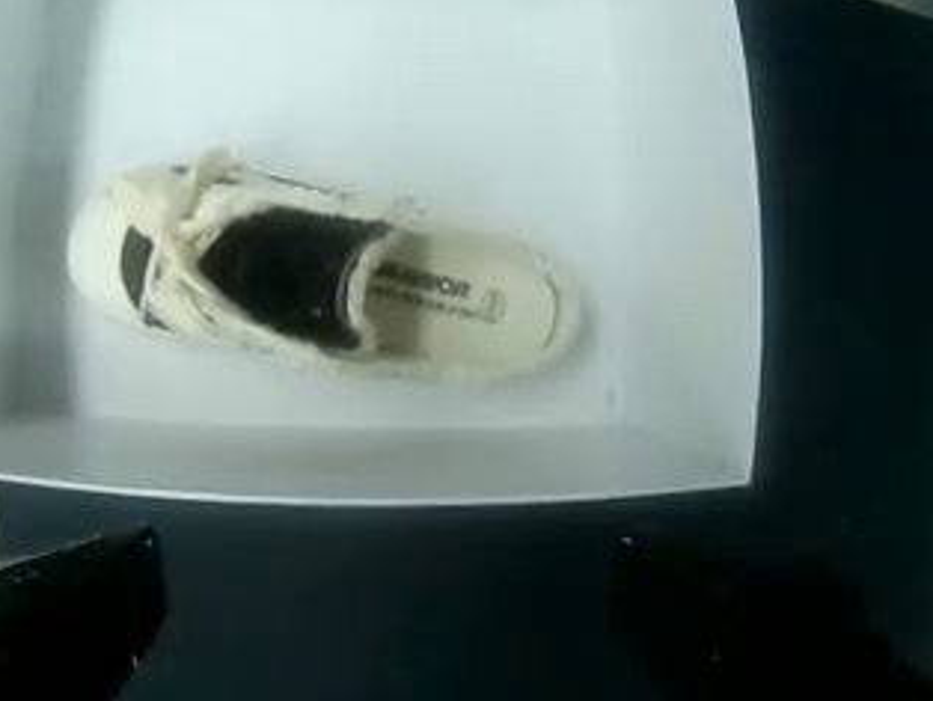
Measured from the camera, the shoe located at [224, 253] is 275 mm away.
The real-world width of the shoe located at [224, 253] is close to 72 mm.
